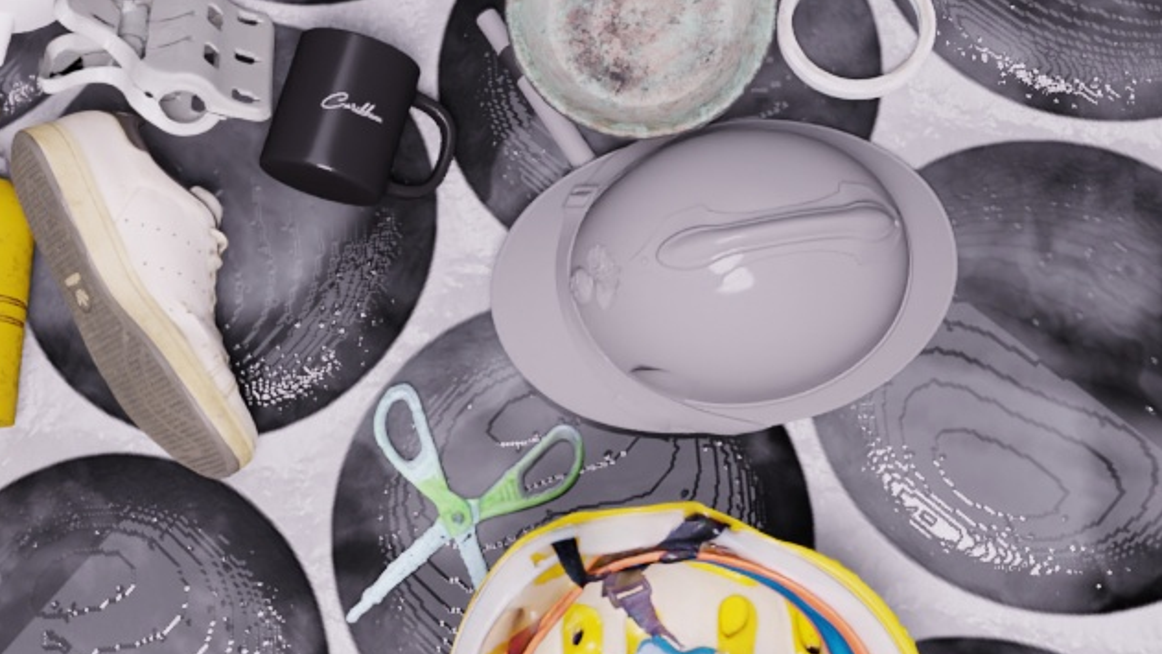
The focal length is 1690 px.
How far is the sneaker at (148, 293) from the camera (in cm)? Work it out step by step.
Opposite edges: (66, 115), (242, 469)
True size across the line of sight ≈ 24.0 cm
Size in the image = √((242 − 66)² + (469 − 115)²) = 395 px
Distance from the camera = focal length × true size ÷ size in the image = 1690 × 24.0 ÷ 395 = 102.7 cm
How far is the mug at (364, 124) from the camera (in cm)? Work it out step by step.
Opposite edges: (261, 149), (454, 149)
True size across the line of sight ≈ 11.9 cm
Size in the image = 454 − 261 = 193 px
Distance from the camera = focal length × true size ÷ size in the image = 1690 × 11.9 ÷ 193 = 104.2 cm
